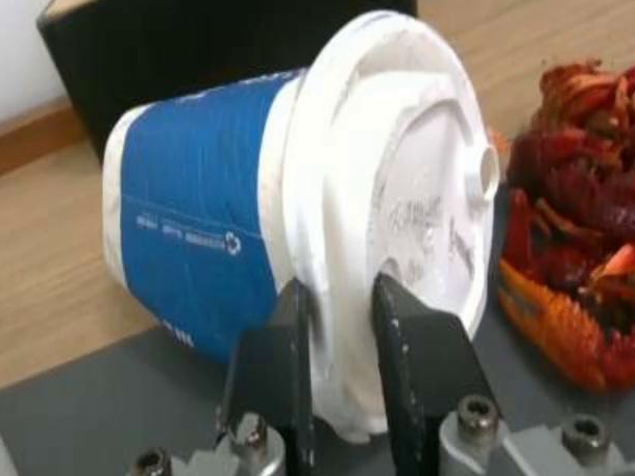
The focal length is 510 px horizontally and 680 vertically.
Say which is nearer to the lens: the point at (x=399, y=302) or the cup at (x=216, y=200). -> point at (x=399, y=302)
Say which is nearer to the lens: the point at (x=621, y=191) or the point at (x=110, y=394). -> point at (x=621, y=191)
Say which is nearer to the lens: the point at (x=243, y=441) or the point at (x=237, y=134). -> point at (x=243, y=441)
